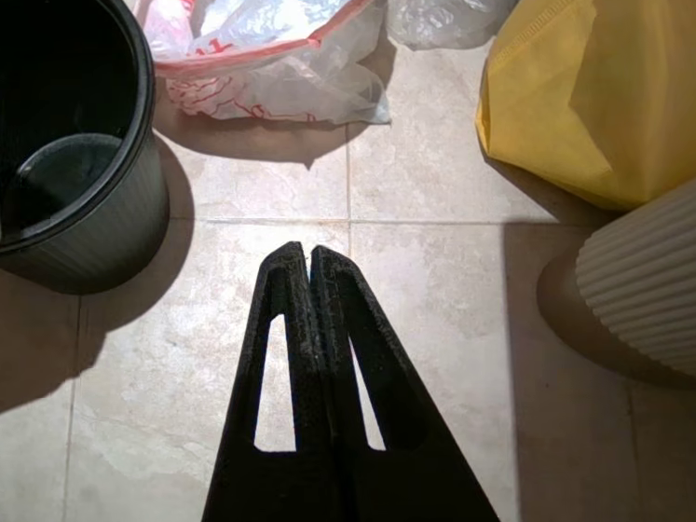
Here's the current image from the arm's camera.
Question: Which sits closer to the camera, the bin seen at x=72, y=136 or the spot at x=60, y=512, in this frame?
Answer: The spot at x=60, y=512.

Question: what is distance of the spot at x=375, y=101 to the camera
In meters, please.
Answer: 0.724 m.

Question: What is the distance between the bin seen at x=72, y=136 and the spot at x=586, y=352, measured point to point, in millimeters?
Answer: 641 mm.

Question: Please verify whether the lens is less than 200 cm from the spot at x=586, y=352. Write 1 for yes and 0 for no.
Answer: 1

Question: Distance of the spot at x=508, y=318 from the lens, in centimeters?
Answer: 70.9 cm.

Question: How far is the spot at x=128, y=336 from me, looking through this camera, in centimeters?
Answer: 64.4 cm.

